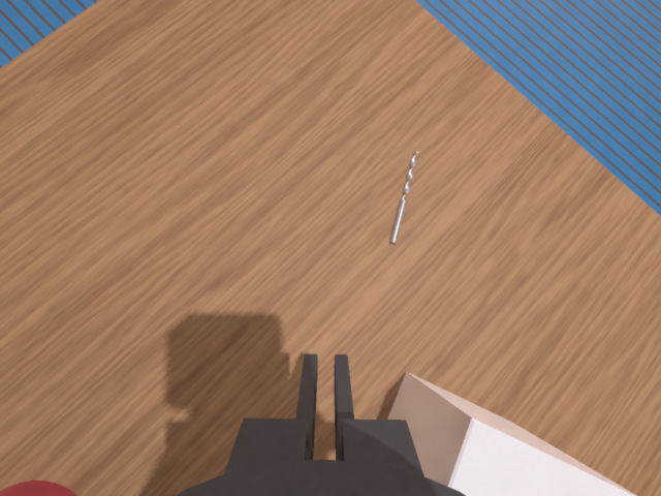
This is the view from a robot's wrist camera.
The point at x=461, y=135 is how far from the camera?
20.8 cm
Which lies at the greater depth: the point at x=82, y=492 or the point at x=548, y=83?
the point at x=548, y=83
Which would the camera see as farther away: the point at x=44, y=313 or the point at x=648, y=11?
the point at x=648, y=11
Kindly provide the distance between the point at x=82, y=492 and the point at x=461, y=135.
29.0 cm
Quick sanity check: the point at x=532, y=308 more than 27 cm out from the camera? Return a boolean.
false
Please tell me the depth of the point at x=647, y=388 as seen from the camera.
18.6 cm
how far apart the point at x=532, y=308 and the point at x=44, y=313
27.6 cm
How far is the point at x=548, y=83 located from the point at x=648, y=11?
54.5 cm
